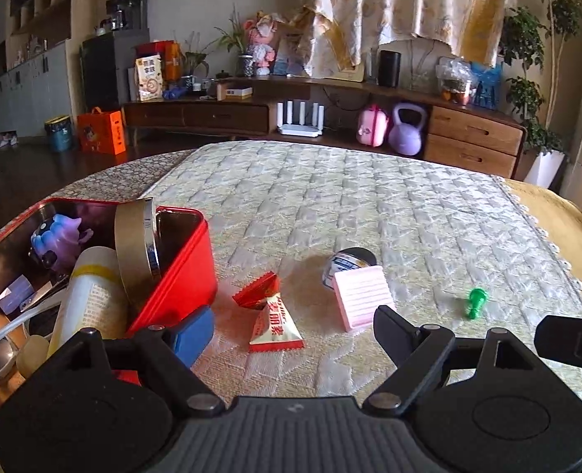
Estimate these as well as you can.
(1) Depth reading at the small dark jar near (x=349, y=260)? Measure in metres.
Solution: 0.239 metres
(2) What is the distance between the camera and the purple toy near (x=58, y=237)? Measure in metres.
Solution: 0.198 metres
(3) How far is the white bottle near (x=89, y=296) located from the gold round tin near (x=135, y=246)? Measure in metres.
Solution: 0.042 metres
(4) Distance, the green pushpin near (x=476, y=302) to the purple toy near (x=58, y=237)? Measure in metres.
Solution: 0.336 metres
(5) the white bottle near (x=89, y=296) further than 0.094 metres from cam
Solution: Yes
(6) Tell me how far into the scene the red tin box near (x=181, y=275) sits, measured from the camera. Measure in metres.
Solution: 0.164 metres
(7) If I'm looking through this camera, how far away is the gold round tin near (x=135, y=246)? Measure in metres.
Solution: 0.151 metres
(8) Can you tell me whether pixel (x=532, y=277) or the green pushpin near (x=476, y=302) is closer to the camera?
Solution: The green pushpin near (x=476, y=302)
